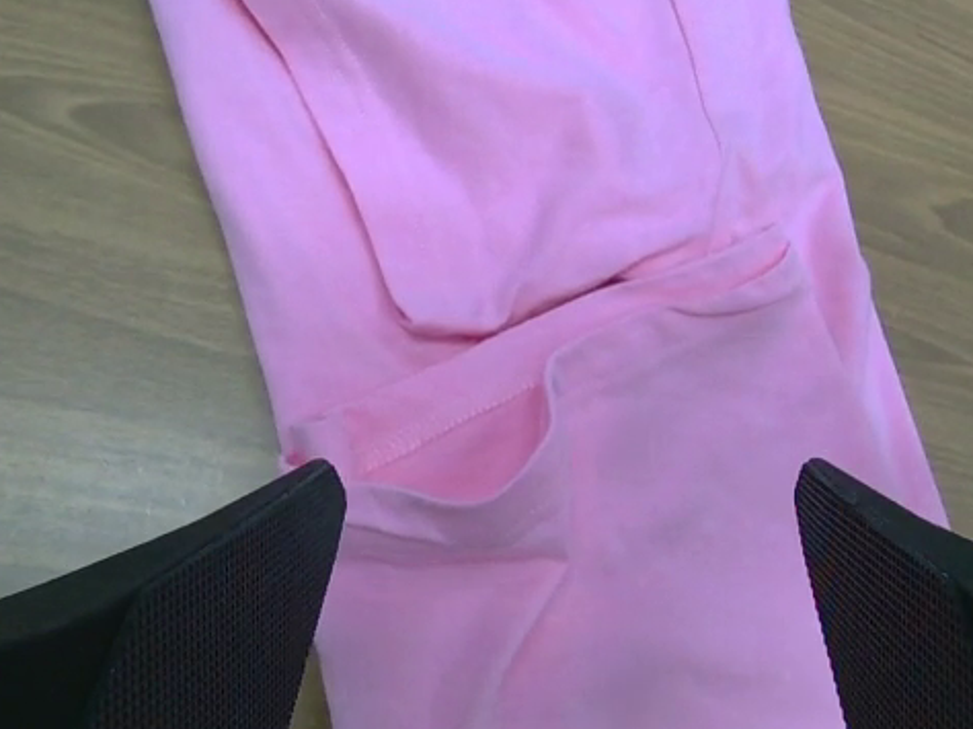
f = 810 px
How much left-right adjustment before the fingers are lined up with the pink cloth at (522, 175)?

Close to 0.02 meters left.

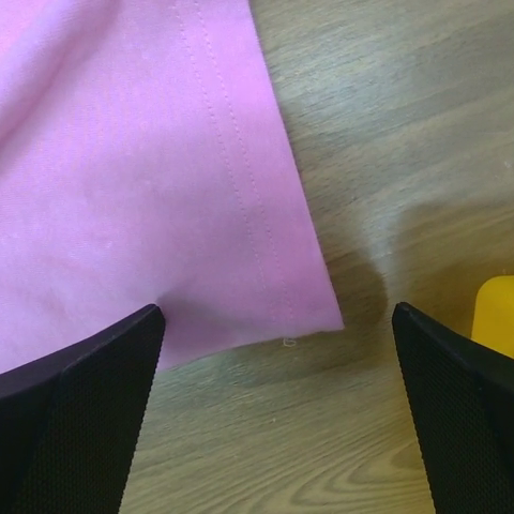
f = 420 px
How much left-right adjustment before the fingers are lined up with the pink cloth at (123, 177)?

Close to 0.05 meters left.

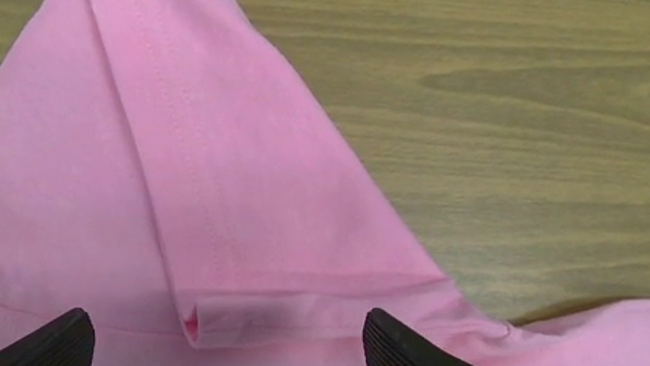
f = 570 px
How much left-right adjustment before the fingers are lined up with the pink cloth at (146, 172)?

Close to 0.03 meters left.

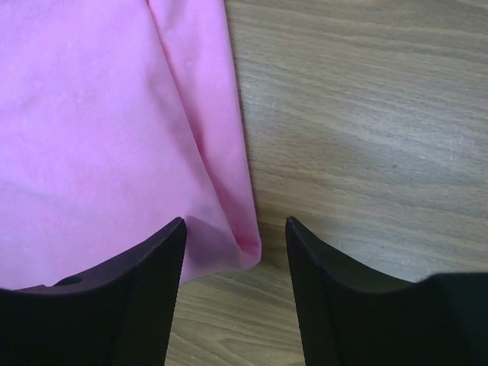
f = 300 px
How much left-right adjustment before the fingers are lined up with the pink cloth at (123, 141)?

Close to 0.06 meters left.

